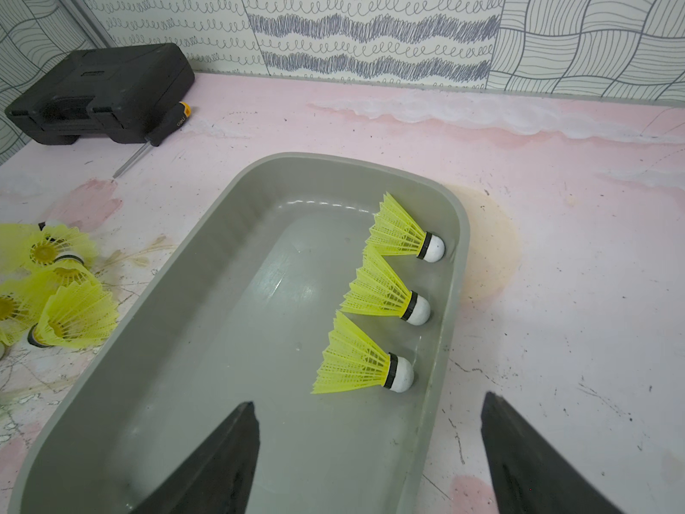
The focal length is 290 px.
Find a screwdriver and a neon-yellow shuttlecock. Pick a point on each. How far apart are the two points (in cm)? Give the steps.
Screwdriver: pixel (179, 113), depth ≈ 47.7 cm
Neon-yellow shuttlecock: pixel (378, 295), depth ≈ 24.9 cm
Difference across the image ≈ 40.9 cm
Depth difference = 47.7 − 24.9 = 22.8 cm
Distance = √(difference across the image² + depth difference²) = √(40.9² + 22.8²) = 46.8 cm
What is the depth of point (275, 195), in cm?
35.2
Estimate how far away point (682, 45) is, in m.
0.364
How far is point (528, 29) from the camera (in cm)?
39.6
